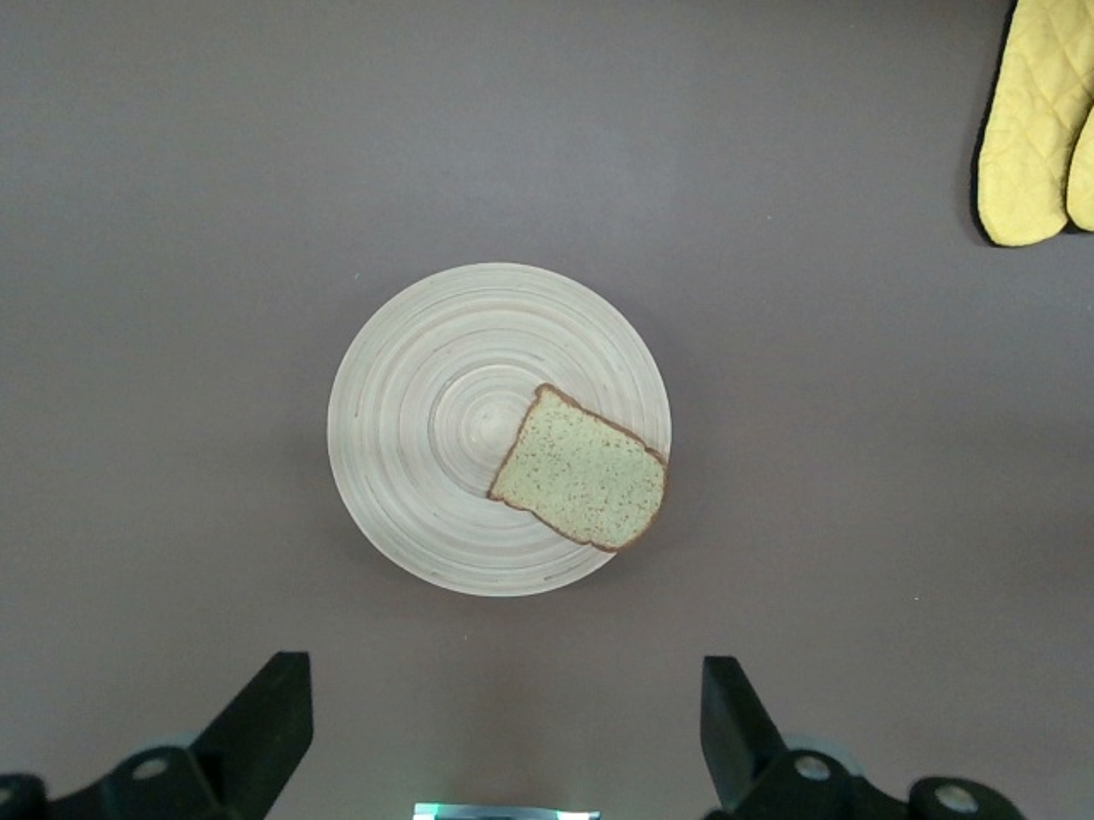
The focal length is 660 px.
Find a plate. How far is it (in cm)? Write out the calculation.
Location: (438, 376)
Endpoints: (414, 572), (574, 282)
Span in pixels = √((574 - 414)² + (572 - 282)²) = 331 px
True span ≈ 29.4 cm
Distance from the camera = focal length × true span / span in pixels = 660 × 29.4 / 331 = 58.6 cm
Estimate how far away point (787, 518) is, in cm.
64.8
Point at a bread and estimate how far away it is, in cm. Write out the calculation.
Location: (578, 470)
Endpoints: (515, 439), (657, 513)
Span in pixels = √((657 - 515)² + (513 - 439)²) = 160 px
True span ≈ 14.1 cm
Distance from the camera = focal length × true span / span in pixels = 660 × 14.1 / 160 = 58.2 cm
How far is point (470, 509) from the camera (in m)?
0.615
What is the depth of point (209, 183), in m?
0.567
